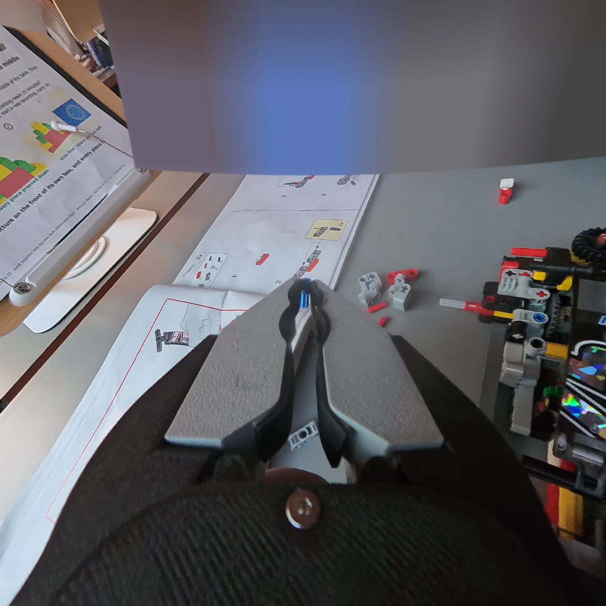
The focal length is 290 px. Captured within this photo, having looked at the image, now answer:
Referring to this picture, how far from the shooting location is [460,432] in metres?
0.07

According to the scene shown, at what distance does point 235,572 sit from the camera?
42 mm

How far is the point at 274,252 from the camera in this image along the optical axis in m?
0.30

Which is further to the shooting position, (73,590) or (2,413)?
(2,413)

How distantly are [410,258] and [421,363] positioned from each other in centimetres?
17.6

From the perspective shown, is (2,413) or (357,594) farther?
(2,413)

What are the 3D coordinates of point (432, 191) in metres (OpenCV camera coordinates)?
(0.125, -0.107, 0.277)

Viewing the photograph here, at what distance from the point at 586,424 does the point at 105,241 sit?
0.54 metres

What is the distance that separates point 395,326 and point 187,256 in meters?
0.27

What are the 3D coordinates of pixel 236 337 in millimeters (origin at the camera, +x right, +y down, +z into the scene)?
(-22, 11, 94)

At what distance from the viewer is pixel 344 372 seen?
0.265 ft

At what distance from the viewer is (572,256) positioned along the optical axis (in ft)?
0.48

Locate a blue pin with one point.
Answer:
(304,297)

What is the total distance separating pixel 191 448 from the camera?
0.207 ft

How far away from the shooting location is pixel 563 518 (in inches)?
4.48

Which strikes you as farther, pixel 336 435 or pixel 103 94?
pixel 103 94

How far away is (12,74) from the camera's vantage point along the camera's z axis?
31.8 centimetres

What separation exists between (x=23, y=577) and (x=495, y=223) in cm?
42.9
